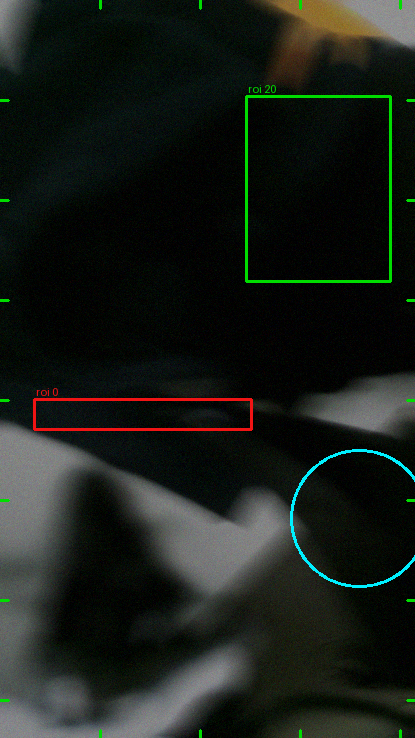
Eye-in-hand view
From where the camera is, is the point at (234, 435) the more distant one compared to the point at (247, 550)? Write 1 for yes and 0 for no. 0
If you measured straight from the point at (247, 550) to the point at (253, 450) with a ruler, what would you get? 205 mm.
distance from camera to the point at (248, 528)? 233 mm.
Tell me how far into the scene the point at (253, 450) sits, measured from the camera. 75 mm.
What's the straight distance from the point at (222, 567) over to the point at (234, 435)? 213 mm.
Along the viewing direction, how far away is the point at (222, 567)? 245 mm.
